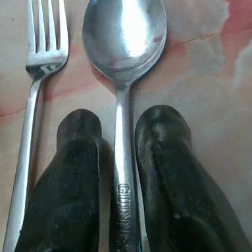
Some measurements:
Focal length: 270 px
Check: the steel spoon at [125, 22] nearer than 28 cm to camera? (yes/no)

Yes

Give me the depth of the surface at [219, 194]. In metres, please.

About 0.069 m

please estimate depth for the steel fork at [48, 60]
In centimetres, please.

About 11.9 cm

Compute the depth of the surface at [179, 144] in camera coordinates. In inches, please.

About 3.2 in

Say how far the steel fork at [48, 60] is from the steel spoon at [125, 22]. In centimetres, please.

About 4.0 cm

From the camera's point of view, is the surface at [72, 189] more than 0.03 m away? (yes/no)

Yes

